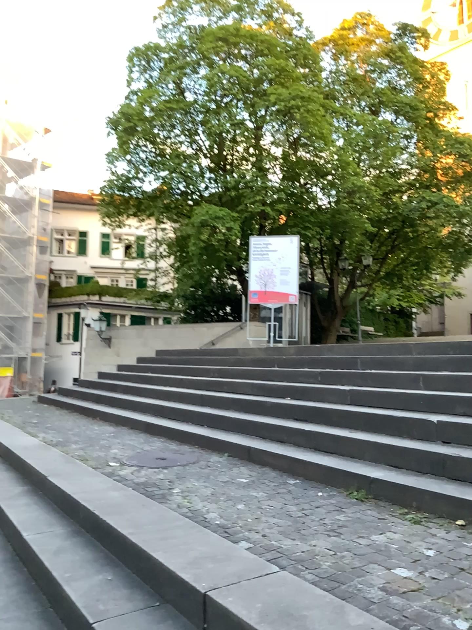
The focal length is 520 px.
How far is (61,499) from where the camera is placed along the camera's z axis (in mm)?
3521

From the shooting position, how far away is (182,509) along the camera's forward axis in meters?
2.91

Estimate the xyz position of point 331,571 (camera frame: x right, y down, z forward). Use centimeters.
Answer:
(38, 103, 206)

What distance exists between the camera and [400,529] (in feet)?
8.38

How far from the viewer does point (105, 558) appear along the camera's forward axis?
99.6 inches

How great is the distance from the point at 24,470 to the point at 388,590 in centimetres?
333

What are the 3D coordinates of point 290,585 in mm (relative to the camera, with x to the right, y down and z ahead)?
(199, 1001, 1891)

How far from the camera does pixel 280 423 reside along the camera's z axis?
479 centimetres

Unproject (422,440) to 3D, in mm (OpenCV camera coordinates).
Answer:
(1268, 892, 3535)

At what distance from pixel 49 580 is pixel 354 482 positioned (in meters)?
1.86

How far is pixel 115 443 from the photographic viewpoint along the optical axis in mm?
4871

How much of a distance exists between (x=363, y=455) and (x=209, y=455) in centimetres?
143

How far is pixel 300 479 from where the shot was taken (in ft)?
11.8

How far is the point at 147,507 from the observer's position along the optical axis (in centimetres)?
286

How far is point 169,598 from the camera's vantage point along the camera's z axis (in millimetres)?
2006
